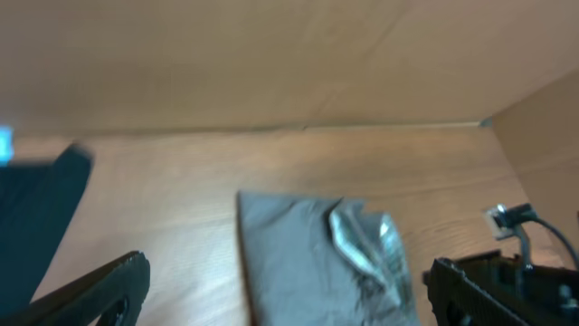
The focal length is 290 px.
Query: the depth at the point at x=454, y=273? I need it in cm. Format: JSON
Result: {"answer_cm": 8}
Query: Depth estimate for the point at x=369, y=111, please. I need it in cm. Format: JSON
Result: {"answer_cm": 66}
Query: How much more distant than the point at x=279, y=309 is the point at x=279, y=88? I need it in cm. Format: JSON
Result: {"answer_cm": 7}
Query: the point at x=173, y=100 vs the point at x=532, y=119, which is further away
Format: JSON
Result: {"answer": "point at x=532, y=119"}
